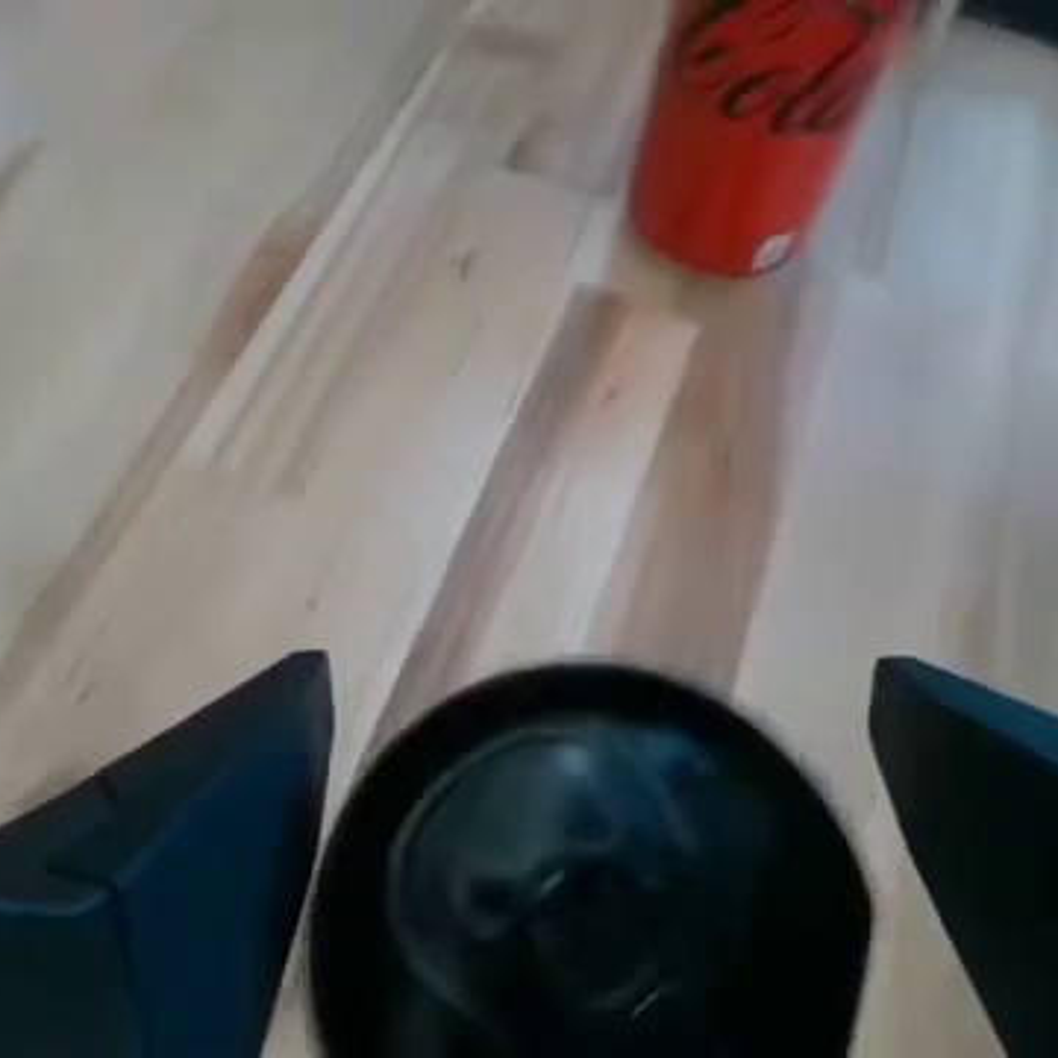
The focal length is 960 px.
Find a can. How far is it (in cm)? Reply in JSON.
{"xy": [774, 63], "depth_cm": 25.5}
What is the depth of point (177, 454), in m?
0.284
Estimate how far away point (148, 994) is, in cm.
6.3
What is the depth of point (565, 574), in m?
0.279
